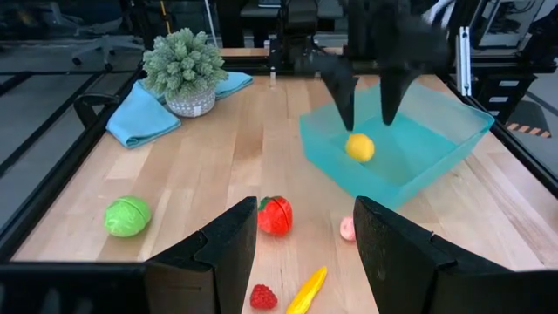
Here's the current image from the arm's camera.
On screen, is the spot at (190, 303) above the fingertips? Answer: No.
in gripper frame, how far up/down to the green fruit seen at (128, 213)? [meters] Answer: The gripper's vertical error to the green fruit seen at (128, 213), expressed in its own frame, is 0.118 meters down.
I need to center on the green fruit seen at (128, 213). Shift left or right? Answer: Pretty sure it's left.
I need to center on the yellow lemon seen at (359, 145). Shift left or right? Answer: Pretty sure it's right.
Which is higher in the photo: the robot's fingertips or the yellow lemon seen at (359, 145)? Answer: The yellow lemon seen at (359, 145) is higher in the photo.
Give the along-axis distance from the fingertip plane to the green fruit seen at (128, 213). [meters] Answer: 0.194 meters along the approach axis.
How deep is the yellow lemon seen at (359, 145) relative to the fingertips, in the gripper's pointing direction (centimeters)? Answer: Looks like 31.3 centimeters.
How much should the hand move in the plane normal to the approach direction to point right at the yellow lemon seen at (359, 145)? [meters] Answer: Move the gripper 0.107 meters to the right and 0.069 meters down.
